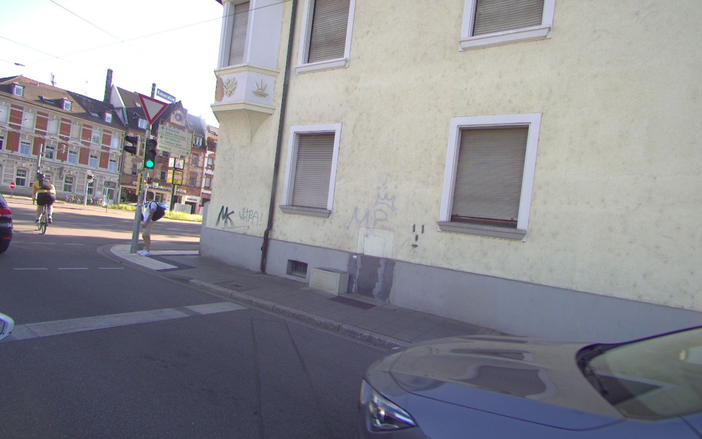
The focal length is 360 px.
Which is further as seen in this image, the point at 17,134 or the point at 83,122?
the point at 83,122

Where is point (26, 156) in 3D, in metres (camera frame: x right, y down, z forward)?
(-40.85, -8.76, 45.21)

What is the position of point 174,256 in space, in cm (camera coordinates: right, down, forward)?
(-505, 73, 1022)

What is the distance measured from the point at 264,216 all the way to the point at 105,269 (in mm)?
3563

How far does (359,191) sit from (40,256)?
23.9ft

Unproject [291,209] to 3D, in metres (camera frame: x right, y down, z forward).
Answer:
(-1.45, -0.45, 8.60)

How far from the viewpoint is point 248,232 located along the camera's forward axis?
9.51 m

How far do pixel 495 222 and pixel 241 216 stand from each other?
21.0 feet

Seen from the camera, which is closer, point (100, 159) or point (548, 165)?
point (548, 165)

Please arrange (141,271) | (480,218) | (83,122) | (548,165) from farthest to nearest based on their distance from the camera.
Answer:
1. (83,122)
2. (141,271)
3. (480,218)
4. (548,165)

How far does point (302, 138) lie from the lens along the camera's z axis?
8922 mm

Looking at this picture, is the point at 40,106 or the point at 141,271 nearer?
the point at 141,271

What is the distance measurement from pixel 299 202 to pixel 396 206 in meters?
2.69

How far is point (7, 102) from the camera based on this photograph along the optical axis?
43128 mm

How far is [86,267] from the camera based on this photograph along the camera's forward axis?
24.8ft

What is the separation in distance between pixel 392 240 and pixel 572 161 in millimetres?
3358

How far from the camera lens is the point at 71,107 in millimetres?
48624

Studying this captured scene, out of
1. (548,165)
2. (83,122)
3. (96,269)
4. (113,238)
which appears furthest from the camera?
(83,122)

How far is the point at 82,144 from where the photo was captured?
164ft

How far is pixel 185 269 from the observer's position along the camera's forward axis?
8.63 metres

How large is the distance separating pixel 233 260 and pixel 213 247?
2.97 feet

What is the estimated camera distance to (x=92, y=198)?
51639 mm

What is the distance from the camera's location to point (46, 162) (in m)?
46.7
